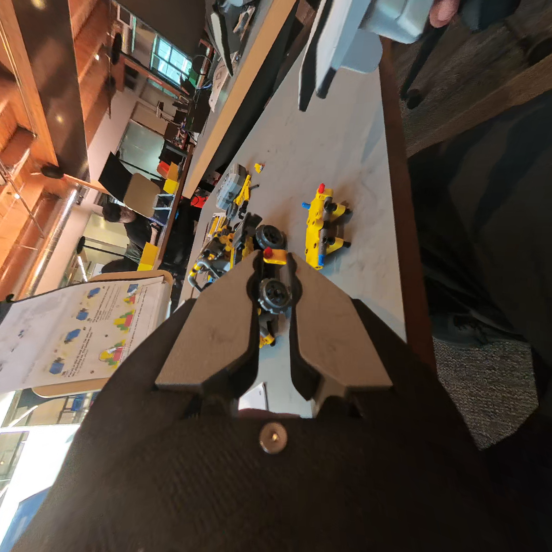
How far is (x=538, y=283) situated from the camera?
179mm

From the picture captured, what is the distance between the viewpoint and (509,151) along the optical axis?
0.201 meters

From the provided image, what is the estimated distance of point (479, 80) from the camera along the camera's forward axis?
82.0 cm

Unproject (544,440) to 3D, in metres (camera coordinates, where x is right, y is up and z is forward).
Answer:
(0.190, -0.116, 0.164)

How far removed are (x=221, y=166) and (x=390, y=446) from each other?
94.3 centimetres

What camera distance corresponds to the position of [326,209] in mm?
202

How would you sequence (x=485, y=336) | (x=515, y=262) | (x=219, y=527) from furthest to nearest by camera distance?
1. (x=485, y=336)
2. (x=515, y=262)
3. (x=219, y=527)

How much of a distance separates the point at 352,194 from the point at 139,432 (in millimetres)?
219

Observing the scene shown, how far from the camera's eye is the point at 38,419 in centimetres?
430.9

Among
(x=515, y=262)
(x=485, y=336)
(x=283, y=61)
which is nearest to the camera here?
(x=515, y=262)

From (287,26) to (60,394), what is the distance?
0.825m

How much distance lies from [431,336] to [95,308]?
0.718 metres

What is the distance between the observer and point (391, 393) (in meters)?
0.062

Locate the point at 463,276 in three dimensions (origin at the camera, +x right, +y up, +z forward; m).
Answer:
(0.208, -0.001, 0.256)

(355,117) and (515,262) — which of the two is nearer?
(515,262)

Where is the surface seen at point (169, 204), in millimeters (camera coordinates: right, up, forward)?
(-996, 671, 2166)

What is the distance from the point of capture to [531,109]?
0.642ft

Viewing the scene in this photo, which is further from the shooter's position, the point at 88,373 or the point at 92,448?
the point at 88,373

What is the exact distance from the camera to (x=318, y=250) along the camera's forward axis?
201 mm

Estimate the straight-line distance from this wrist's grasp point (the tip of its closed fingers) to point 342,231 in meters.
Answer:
0.088

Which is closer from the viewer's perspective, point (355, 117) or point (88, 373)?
point (355, 117)

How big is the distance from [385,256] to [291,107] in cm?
36.6

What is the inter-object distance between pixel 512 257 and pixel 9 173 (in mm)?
6250

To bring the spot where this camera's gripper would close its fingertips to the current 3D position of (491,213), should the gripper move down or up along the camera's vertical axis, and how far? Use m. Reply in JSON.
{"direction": "up", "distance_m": 0.042}

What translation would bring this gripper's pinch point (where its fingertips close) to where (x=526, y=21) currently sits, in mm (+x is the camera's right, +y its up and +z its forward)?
(799, 798, 587)

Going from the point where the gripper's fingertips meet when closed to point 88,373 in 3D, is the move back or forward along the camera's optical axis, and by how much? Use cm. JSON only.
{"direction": "forward", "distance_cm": 33.1}

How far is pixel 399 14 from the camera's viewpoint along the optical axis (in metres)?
0.138
